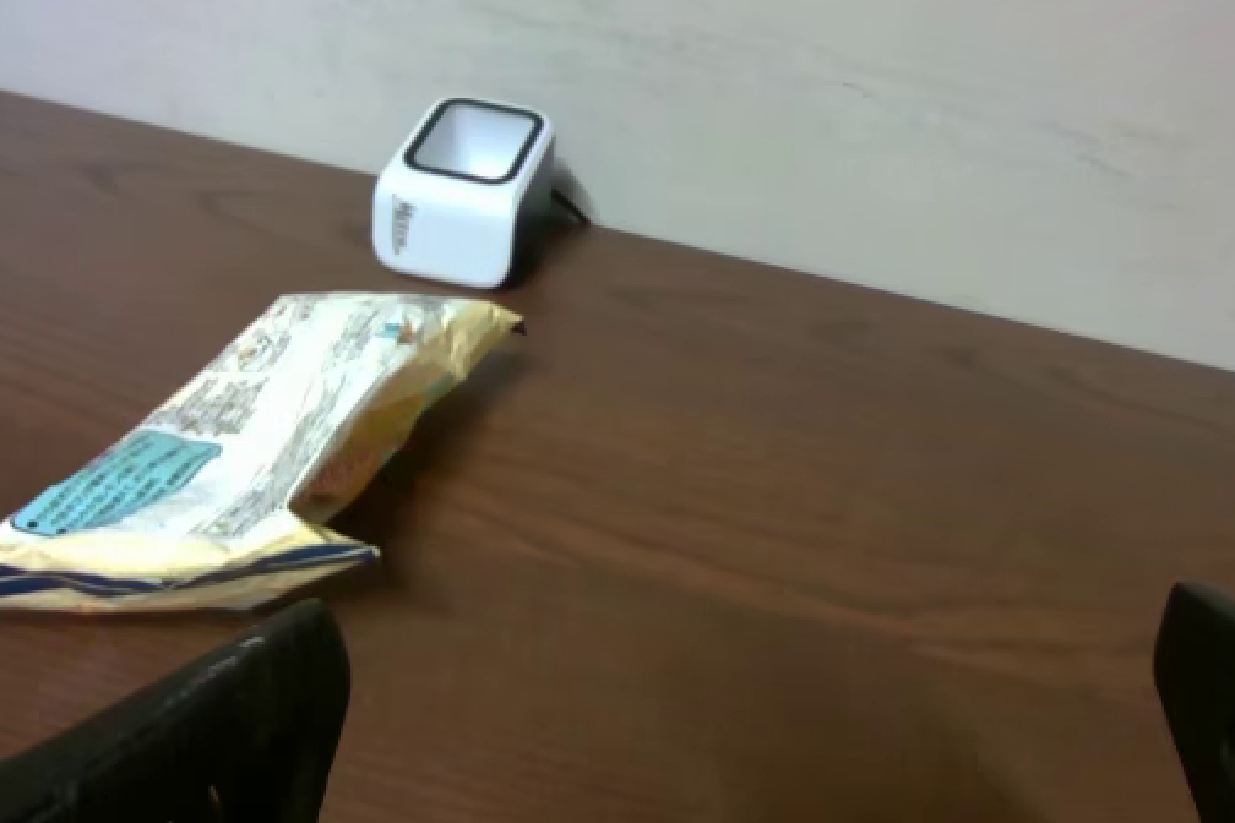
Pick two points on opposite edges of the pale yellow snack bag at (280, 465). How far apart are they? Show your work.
Actual size ≈ 19.4 cm
Opposite edges: (96, 611), (486, 302)
Size in the image = √((486 - 96)² + (611 - 302)²) = 498 px
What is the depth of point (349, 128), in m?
0.622
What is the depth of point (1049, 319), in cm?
61.4
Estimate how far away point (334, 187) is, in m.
0.603
